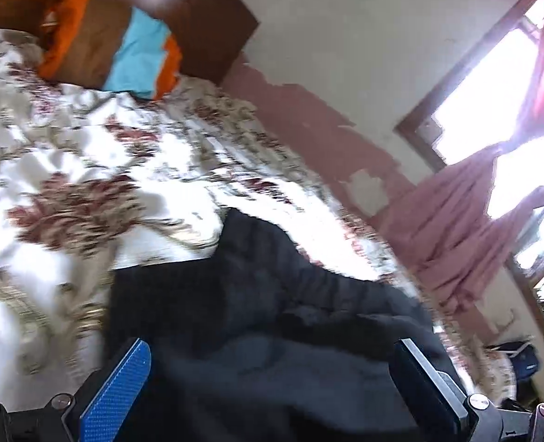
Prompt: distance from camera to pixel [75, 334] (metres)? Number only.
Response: 0.113

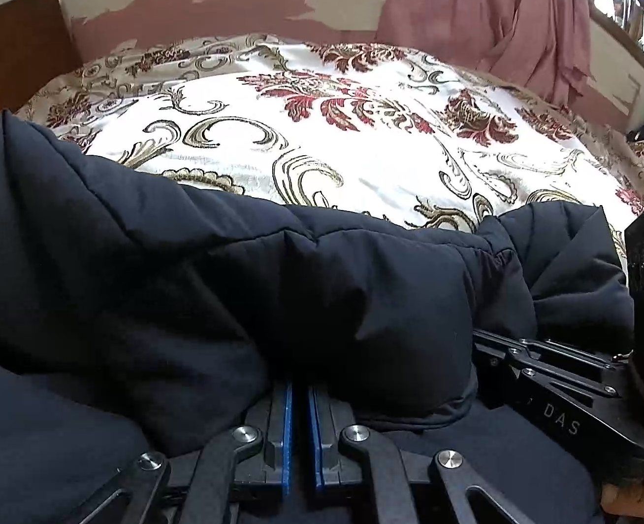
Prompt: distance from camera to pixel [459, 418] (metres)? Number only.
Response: 0.100

